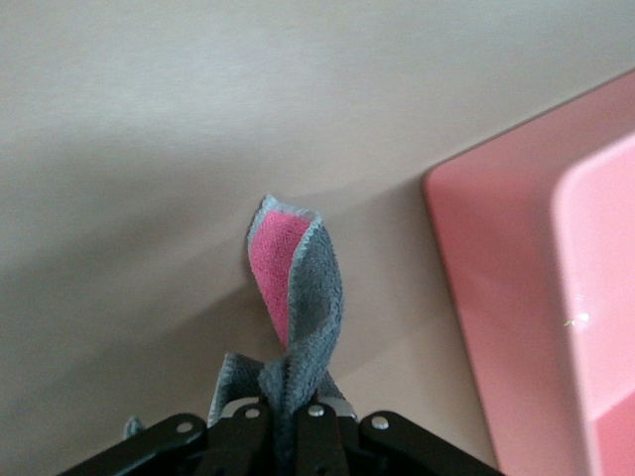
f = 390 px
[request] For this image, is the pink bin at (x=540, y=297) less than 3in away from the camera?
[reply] no
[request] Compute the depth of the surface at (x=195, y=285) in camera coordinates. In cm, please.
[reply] 20.4cm
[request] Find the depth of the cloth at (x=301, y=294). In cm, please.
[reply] 16.3cm
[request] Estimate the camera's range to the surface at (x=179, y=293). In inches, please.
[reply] 7.9in
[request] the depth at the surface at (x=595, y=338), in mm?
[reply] 329mm
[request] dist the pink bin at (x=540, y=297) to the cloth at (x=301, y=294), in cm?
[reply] 10.8cm
